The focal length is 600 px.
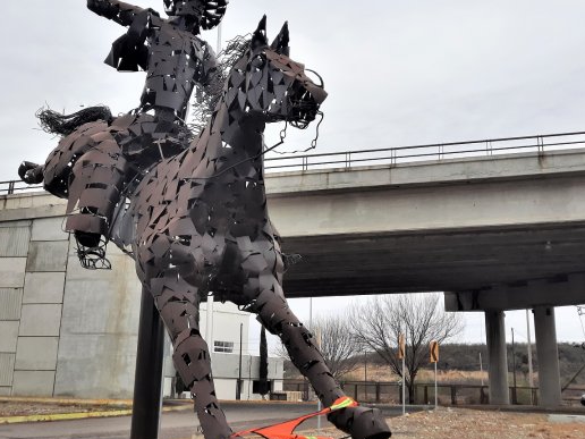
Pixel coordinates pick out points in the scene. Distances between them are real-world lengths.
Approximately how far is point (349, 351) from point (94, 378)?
32809mm

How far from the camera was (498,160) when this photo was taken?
18.9 meters

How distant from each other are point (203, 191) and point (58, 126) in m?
2.73

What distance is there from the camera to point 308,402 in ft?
112

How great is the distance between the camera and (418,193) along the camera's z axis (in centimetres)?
1943

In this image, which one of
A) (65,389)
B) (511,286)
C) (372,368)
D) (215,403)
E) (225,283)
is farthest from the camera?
(372,368)

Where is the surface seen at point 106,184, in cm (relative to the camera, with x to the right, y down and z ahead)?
(-150, -28, 474)

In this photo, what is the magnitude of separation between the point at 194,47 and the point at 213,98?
0.62m

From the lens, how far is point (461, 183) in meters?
19.1

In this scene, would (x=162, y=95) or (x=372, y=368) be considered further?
(x=372, y=368)

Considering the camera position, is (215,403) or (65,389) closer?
(215,403)

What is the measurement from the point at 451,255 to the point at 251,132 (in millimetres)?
20403

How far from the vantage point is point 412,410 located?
27487 mm

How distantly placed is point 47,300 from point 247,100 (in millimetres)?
18120

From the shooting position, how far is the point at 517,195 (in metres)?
19.1

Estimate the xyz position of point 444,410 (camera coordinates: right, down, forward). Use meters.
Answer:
(4.75, 5.95, 18.91)

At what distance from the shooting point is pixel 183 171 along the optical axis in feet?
13.7

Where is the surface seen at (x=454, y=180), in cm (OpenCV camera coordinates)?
(505, -121, 1898)

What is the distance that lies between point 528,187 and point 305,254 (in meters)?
8.07

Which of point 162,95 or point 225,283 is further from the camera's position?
point 162,95

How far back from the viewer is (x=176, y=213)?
3950 mm

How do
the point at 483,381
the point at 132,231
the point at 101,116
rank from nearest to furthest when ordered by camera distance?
the point at 132,231 < the point at 101,116 < the point at 483,381

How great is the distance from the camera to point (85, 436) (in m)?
12.8
